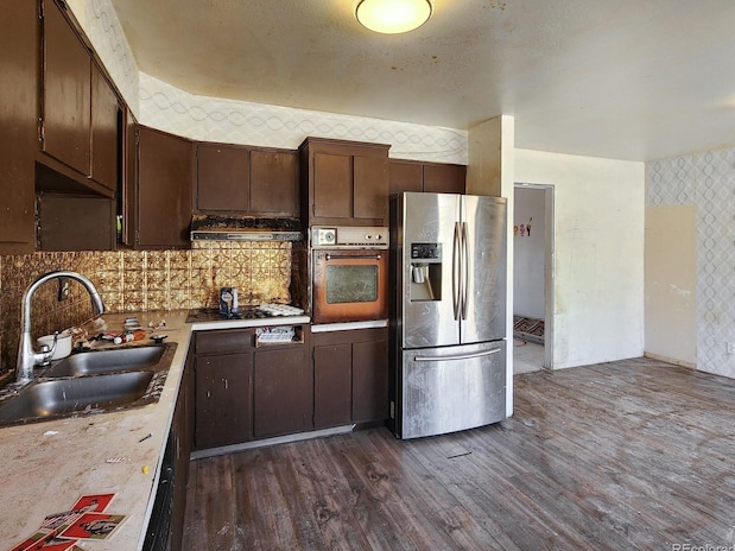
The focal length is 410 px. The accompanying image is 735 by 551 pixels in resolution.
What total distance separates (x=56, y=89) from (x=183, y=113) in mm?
2015

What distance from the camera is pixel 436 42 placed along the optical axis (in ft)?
7.60

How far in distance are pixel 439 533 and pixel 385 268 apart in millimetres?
1845

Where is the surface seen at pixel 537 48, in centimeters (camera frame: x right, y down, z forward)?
(100, -133, 237)

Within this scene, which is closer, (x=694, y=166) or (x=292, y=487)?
(x=292, y=487)

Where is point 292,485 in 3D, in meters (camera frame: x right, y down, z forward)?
(-0.47, 1.31, 2.55)

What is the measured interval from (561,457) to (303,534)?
1878mm

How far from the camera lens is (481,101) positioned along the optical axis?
3.21 meters

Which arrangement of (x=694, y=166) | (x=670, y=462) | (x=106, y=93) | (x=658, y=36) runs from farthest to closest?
(x=694, y=166) → (x=670, y=462) → (x=658, y=36) → (x=106, y=93)

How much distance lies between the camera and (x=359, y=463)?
2.81 m

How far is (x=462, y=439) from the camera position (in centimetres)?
319

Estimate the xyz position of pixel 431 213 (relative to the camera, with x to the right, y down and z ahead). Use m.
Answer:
(0.50, -0.48, 3.13)

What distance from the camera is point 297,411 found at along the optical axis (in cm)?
309

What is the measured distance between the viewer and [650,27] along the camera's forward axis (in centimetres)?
214

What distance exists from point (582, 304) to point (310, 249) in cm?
369

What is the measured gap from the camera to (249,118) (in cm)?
331

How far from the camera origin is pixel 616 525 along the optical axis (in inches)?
85.1

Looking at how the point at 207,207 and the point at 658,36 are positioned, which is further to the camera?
the point at 207,207

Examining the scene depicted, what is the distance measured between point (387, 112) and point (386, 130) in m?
0.25

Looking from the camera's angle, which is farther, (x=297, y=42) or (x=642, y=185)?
(x=642, y=185)

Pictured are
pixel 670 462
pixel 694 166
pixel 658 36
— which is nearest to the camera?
pixel 658 36

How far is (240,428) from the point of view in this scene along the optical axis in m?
2.94

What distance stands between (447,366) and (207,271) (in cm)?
210
